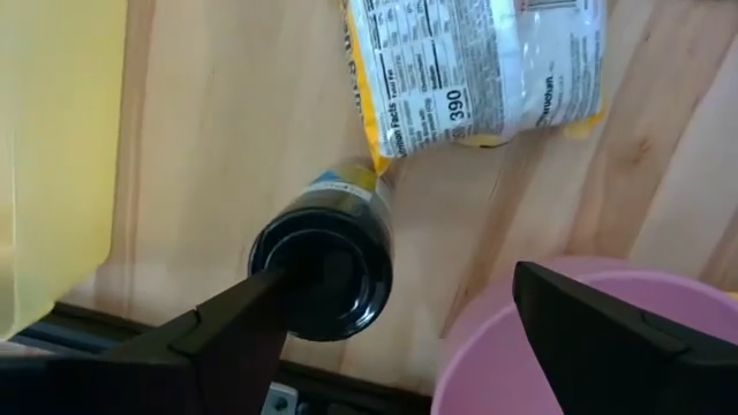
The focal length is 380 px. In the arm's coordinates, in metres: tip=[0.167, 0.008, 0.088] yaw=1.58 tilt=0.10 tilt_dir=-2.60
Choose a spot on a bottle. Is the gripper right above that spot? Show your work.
Bottle: at (324, 271)
Going straight down, the gripper lands at: (400, 197)
Gap right in the picture ≈ -0.023 m
Gap up in the picture ≈ 0.003 m
Picture right, in the arm's axes = (cos(yaw), sin(yaw)) = (cos(1.58), sin(1.58)) = (-0.009, 1.000)
Picture up, in the arm's axes = (-sin(yaw), cos(yaw)) = (-1.000, -0.009)
Move = gap right × picture right + gap up × picture up = -0.023 × (-0.009, 1.000) + 0.003 × (-1.000, -0.009) = (-0.003, -0.023) m
Goal = tip + move = (0.167, 0.008) + (-0.003, -0.023) = (0.164, -0.015) m
Length of the move = √((-0.003)² + (-0.023)²) = 0.023 m
Lined up (within 0.02 m)? 0.023 ≥ 0.02, so no
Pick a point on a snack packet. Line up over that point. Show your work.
Snack packet: at (479, 69)
Going straight down, the gripper lands at: (400, 197)
Gap right in the picture ≈ 0.029 m
Gap up in the picture ≈ 0.062 m
Picture right, in the arm's axes = (cos(yaw), sin(yaw)) = (cos(1.58), sin(1.58)) = (-0.009, 1.000)
Picture up, in the arm's axes = (-sin(yaw), cos(yaw)) = (-1.000, -0.009)
Move = gap right × picture right + gap up × picture up = 0.029 × (-0.009, 1.000) + 0.062 × (-1.000, -0.009) = (-0.062, 0.028) m
Goal = tip + move = (0.167, 0.008) + (-0.062, 0.028) = (0.105, 0.036) m
Length of the move = √((-0.062)² + 0.028²) = 0.068 m
Lined up before the move (within 0.02 m)? 0.068 ≥ 0.02, so no
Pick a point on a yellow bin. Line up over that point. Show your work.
Yellow bin: at (52, 150)
Going straight down, the gripper lands at: (400, 197)
Gap right in the picture ≈ -0.154 m
Gap up in the picture ≈ 0.031 m
Picture right, in the arm's axes = (cos(yaw), sin(yaw)) = (cos(1.58), sin(1.58)) = (-0.009, 1.000)
Picture up, in the arm's axes = (-sin(yaw), cos(yaw)) = (-1.000, -0.009)
Move = gap right × picture right + gap up × picture up = -0.154 × (-0.009, 1.000) + 0.031 × (-1.000, -0.009) = (-0.030, -0.154) m
Goal = tip + move = (0.167, 0.008) + (-0.030, -0.154) = (0.137, -0.146) m
Length of the move = √((-0.030)² + (-0.154)²) = 0.157 m
Lined up before the move (within 0.02 m)? 0.157 ≥ 0.02, so no
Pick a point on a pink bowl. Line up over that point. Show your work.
Pink bowl: at (498, 363)
Going straight down, the gripper lands at: (400, 197)
Gap right in the picture ≈ 0.054 m
Gap up in the picture ≈ -0.088 m
Picture right, in the arm's axes = (cos(yaw), sin(yaw)) = (cos(1.58), sin(1.58)) = (-0.009, 1.000)
Picture up, in the arm's axes = (-sin(yaw), cos(yaw)) = (-1.000, -0.009)
Move = gap right × picture right + gap up × picture up = 0.054 × (-0.009, 1.000) + (-0.088) × (-1.000, -0.009) = (0.088, 0.055) m
Goal = tip + move = (0.167, 0.008) + (0.088, 0.055) = (0.255, 0.063) m
Length of the move = √(0.088² + 0.055²) = 0.104 m
Lined up before the move (within 0.02 m)? 0.104 ≥ 0.02, so no
